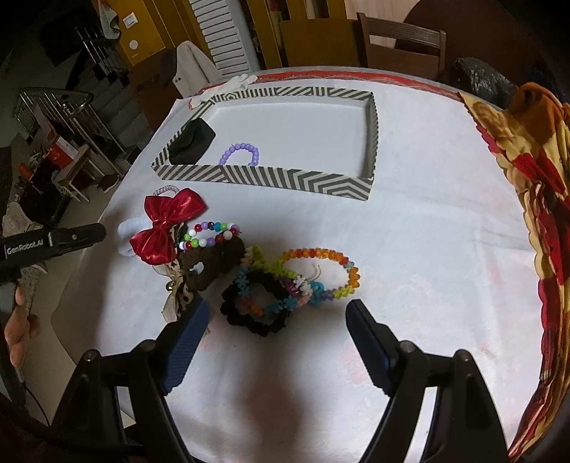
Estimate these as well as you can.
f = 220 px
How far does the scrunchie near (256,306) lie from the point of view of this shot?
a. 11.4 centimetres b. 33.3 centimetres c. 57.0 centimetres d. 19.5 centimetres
d
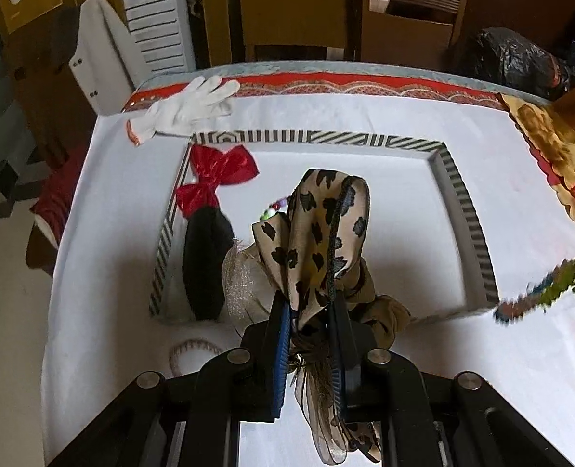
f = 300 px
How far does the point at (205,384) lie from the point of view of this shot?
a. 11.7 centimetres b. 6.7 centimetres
b
